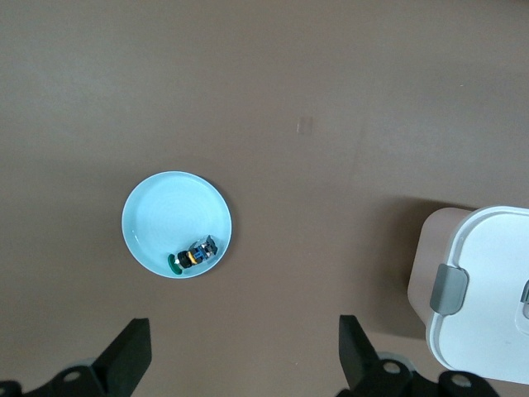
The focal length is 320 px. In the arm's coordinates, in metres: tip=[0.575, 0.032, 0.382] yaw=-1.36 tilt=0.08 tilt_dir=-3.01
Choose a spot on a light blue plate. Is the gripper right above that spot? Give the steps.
Light blue plate: at (173, 208)
Where the gripper would land: (262, 200)
Offset right in the image ≈ -0.153 m
Offset up in the image ≈ -0.011 m
Image right, in the arm's axes = (cos(yaw), sin(yaw)) = (cos(-1.36), sin(-1.36)) = (0.209, -0.978)
Image up, in the arm's axes = (-sin(yaw), cos(yaw)) = (0.978, 0.209)
Move = offset right × image right + offset up × image up = -0.153 × (0.209, -0.978) + (-0.011) × (0.978, 0.209) = (-0.043, 0.147) m
Goal = tip + move = (0.575, 0.032) + (-0.043, 0.147) = (0.532, 0.179) m
Length of the move = √((-0.043)² + 0.147²) = 0.153 m
Lined up (within 0.02 m)? 0.153 ≥ 0.02, so no
